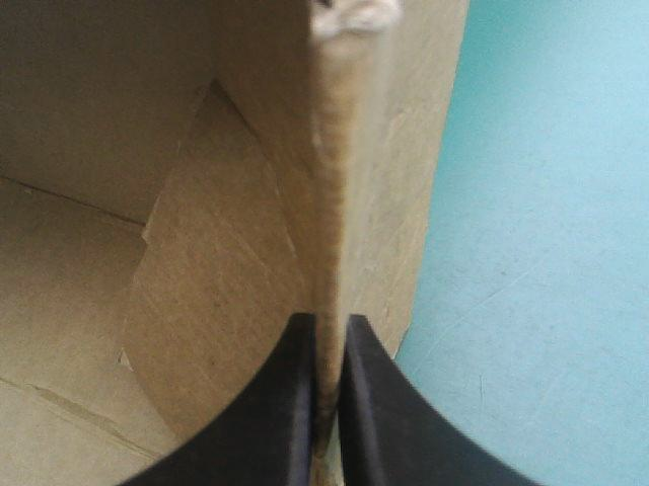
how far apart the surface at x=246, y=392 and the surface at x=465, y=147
0.221 m.
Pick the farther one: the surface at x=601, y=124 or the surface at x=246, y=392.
The surface at x=601, y=124.
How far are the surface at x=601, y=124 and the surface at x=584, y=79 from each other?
0.032 m.
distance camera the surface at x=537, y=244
0.242 m.
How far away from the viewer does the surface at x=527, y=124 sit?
0.275 m.
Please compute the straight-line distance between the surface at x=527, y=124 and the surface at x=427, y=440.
0.242 m.
